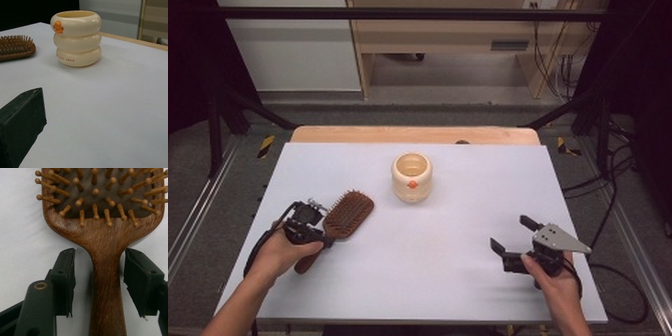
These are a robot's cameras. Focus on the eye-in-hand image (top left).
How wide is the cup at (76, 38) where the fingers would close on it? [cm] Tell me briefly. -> Something like 9.7 centimetres.
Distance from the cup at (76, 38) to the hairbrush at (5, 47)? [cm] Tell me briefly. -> Roughly 18.9 centimetres in a straight line.
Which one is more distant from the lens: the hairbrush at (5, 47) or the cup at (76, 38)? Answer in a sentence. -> The farther one is the hairbrush.
